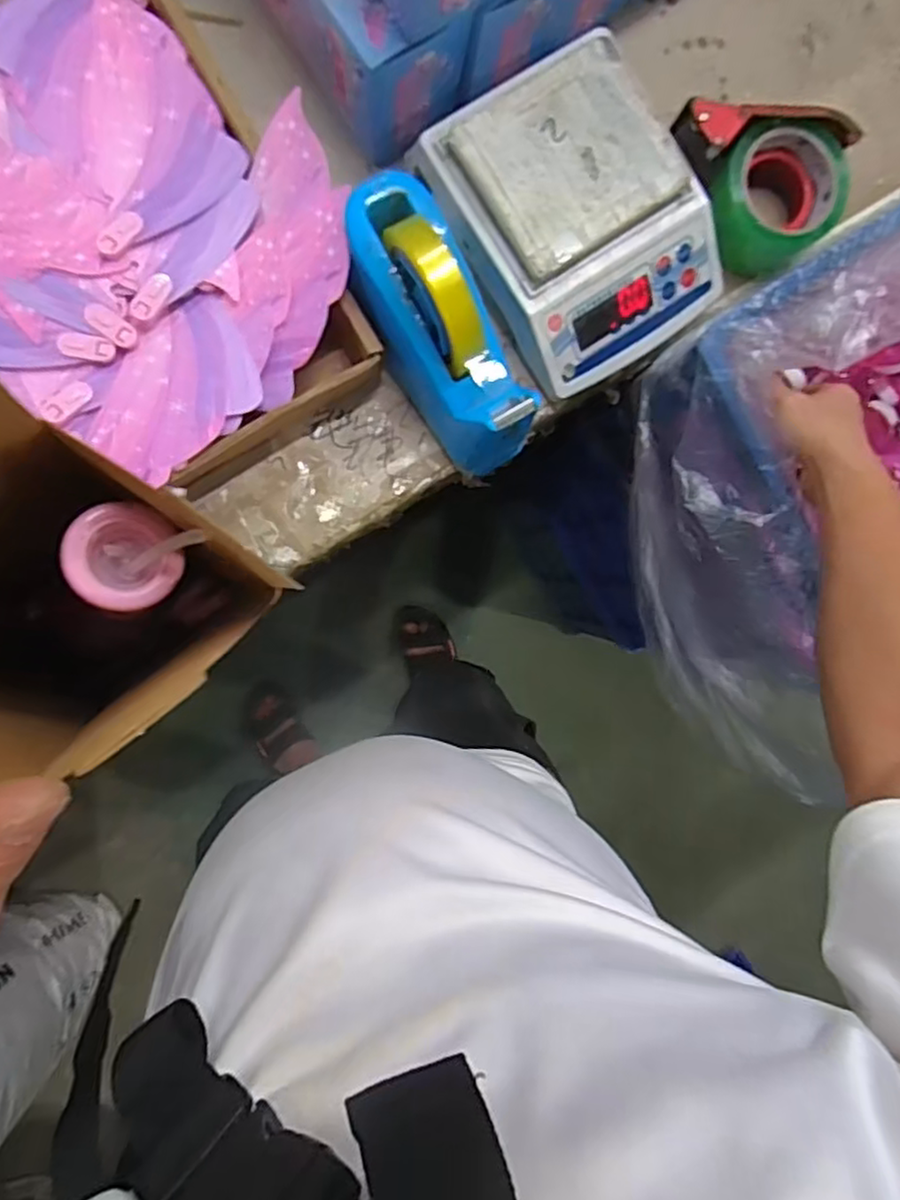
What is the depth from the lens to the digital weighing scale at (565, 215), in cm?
52.8
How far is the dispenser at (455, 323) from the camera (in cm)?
48.6
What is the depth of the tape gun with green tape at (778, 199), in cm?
55.3
